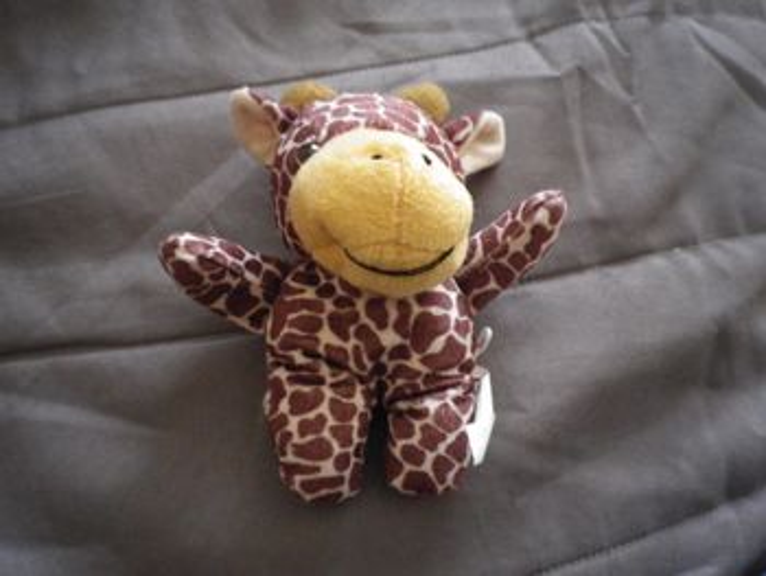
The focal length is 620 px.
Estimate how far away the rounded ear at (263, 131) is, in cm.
26.4
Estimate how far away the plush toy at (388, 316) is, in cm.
25.6
